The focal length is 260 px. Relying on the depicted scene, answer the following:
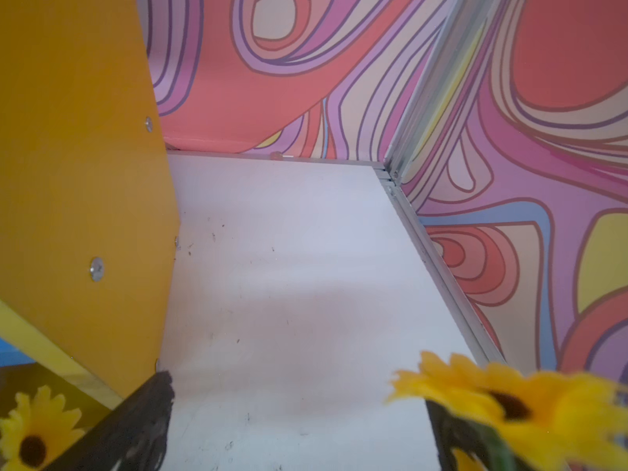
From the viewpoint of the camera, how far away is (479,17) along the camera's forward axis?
1.227 ft

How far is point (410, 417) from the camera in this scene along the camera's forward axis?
246 millimetres

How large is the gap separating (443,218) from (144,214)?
0.432 metres

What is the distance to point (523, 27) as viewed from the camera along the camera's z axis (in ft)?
1.076

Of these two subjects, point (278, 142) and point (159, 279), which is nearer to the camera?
point (159, 279)

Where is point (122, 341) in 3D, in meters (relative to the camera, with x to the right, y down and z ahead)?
(-0.115, 0.060, 0.152)

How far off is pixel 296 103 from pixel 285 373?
0.382m

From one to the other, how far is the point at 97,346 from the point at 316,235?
265mm

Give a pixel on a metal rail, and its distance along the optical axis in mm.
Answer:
[442,265], 420 mm

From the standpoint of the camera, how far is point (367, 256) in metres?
0.358

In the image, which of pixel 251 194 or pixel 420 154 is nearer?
pixel 251 194

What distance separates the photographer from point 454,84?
1.397 ft

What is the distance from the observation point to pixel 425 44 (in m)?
0.416

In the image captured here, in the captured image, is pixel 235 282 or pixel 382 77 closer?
pixel 235 282

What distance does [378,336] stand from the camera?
0.947 feet

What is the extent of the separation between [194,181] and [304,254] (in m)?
0.193

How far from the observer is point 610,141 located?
253 millimetres

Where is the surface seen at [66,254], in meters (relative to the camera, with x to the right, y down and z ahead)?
(-0.102, 0.007, 0.103)
